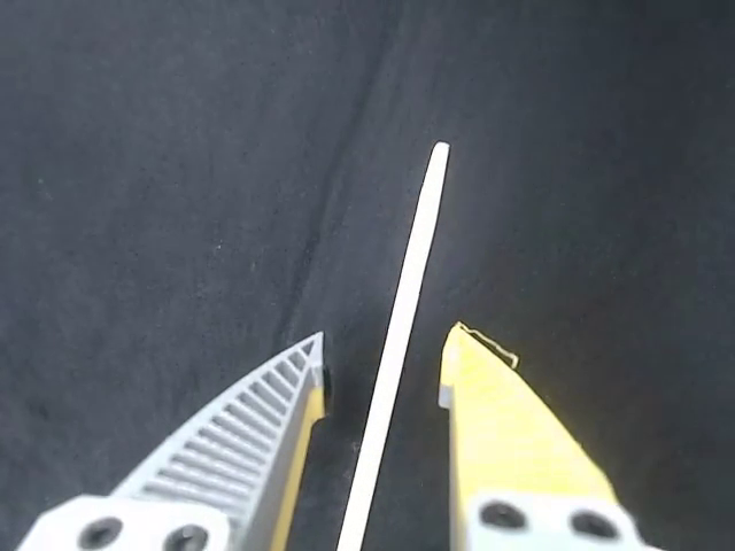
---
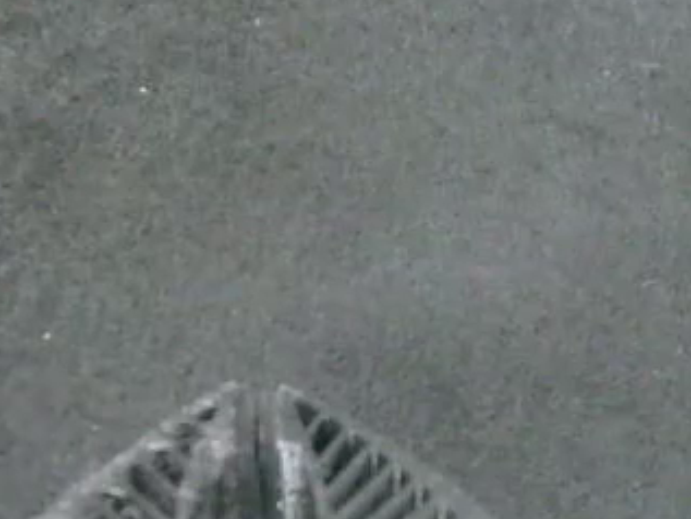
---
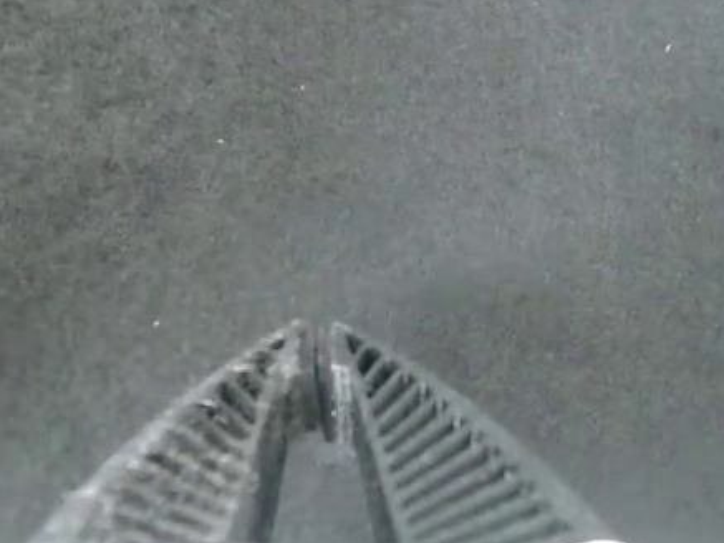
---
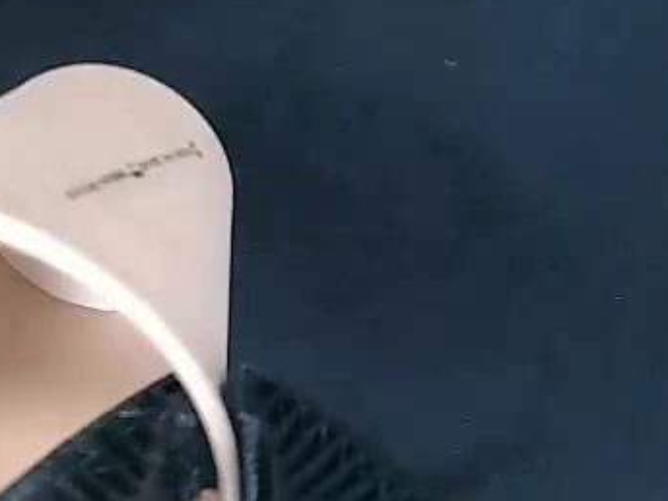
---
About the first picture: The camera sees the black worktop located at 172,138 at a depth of 15 cm.
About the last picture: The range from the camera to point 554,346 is 31 cm.
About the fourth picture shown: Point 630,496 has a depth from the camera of 33 cm.
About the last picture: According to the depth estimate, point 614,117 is 29 cm from the camera.
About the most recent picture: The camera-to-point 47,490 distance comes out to 10 cm.
